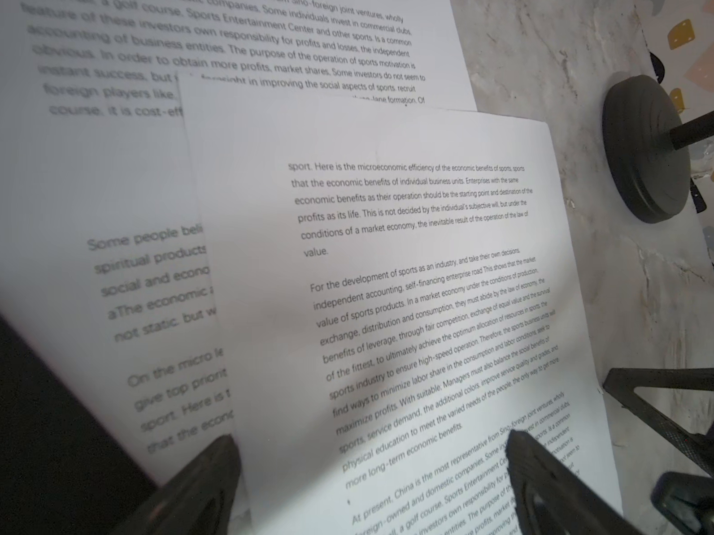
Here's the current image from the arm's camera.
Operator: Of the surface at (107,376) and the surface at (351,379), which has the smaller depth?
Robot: surface at (107,376)
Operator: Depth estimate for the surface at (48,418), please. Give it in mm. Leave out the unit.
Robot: 78
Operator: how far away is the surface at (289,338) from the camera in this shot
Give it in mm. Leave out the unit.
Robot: 106
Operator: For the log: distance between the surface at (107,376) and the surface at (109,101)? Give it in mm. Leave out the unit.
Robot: 74
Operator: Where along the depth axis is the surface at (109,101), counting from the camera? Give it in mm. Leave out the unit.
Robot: 94
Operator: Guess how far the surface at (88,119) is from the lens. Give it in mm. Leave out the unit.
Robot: 91
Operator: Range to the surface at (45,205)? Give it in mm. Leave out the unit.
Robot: 85
